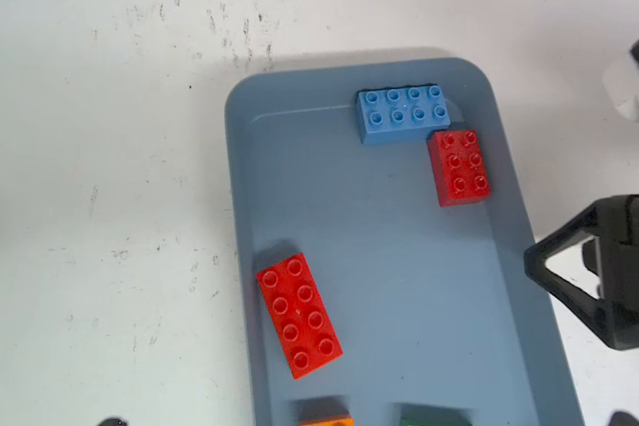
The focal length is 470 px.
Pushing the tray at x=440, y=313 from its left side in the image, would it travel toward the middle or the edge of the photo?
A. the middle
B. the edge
B
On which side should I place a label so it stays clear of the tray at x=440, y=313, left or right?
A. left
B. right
A
